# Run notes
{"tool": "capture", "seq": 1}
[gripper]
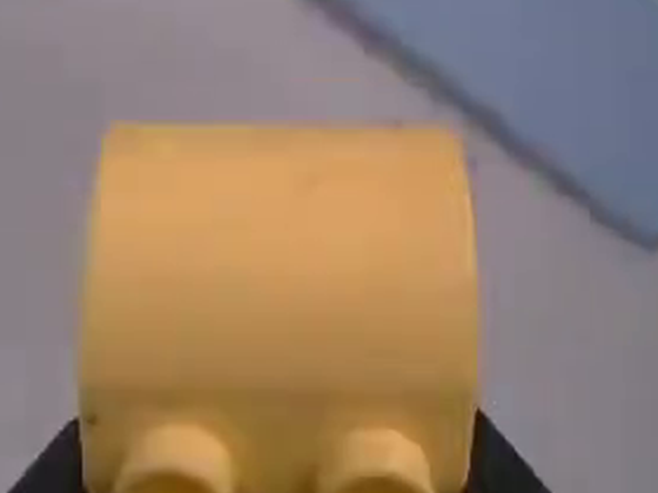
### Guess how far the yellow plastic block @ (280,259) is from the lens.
about 0.074 meters

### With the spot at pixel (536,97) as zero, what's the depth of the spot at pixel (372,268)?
about -0.507 meters

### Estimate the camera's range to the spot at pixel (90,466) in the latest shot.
about 0.078 meters

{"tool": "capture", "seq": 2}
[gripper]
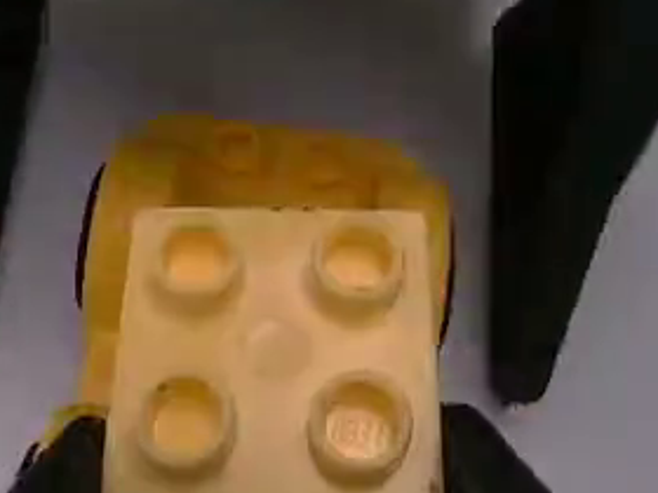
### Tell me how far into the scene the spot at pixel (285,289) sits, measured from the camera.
about 0.093 meters

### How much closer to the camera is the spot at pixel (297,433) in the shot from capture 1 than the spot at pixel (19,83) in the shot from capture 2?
0.086 meters

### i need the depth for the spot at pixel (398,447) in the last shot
about 0.086 meters

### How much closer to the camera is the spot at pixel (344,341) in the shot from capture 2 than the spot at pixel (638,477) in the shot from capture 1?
0.361 meters

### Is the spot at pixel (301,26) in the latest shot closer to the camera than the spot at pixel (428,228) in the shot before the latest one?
nope

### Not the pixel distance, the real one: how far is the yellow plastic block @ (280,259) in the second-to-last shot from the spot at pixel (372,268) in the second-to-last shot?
about 0.007 meters

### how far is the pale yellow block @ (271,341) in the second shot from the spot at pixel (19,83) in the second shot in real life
about 0.095 meters

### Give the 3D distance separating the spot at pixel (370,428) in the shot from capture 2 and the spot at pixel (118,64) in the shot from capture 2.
about 0.126 meters

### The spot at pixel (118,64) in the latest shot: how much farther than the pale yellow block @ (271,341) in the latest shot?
about 0.099 meters

